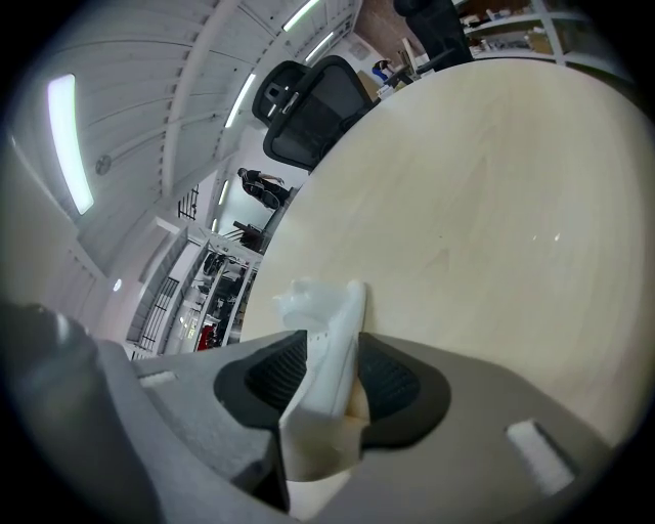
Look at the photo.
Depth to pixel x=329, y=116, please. Looks like 45.4 cm.
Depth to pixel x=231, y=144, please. Looks like 316.0 cm.
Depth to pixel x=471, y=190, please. Looks like 8.1 cm.
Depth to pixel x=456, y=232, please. Looks like 8.3 cm.
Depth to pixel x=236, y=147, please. Looks like 340.4 cm.
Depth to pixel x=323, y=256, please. Looks like 21.1 cm.
